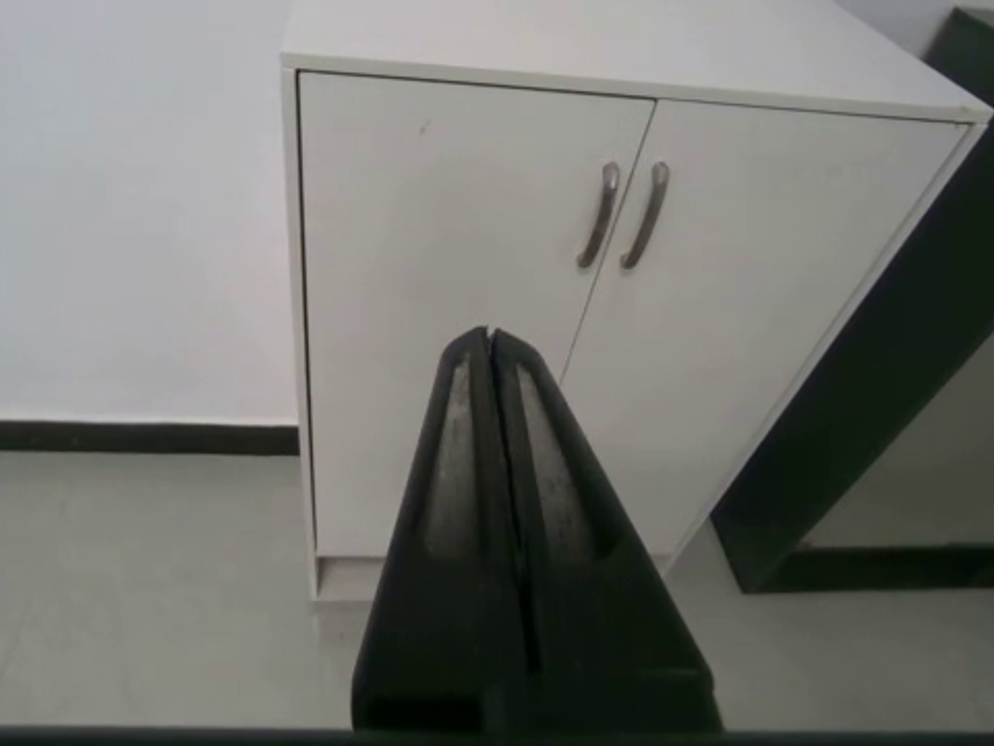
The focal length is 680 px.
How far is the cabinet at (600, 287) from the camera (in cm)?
67.2
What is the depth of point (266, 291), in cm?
102.3
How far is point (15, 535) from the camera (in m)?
1.125
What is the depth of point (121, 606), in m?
1.069
